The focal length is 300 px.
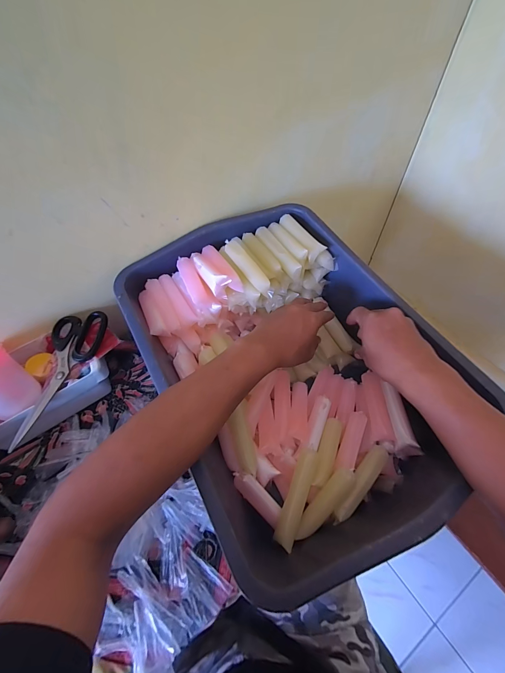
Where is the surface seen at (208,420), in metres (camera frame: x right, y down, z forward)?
(-0.045, 0.086, 0.305)

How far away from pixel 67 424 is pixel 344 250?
1.761 ft

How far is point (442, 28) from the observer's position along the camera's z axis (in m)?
0.54

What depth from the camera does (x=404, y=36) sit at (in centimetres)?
51.7

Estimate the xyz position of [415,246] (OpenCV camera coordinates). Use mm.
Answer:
(464, -257, 847)

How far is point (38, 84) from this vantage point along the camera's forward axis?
29.8cm

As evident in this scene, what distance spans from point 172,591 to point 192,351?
1.030ft

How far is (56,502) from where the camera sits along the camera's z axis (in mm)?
247

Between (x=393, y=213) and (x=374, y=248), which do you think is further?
(x=374, y=248)

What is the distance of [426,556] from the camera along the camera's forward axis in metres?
0.94

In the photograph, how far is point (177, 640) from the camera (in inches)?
13.50

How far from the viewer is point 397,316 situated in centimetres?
37.3

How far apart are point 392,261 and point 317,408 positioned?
0.67 meters

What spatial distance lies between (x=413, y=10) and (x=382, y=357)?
0.59 metres

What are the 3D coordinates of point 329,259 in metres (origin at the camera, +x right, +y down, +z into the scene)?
(0.127, -0.129, 0.495)

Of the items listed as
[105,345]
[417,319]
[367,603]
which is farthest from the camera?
[367,603]

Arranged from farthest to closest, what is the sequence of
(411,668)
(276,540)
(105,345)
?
1. (411,668)
2. (105,345)
3. (276,540)

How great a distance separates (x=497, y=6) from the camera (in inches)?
19.66

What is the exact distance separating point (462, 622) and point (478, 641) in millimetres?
42

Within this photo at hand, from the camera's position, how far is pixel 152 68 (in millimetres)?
366

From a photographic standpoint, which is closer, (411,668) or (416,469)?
(416,469)

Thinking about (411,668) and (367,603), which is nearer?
(411,668)

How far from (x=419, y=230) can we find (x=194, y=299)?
693 mm
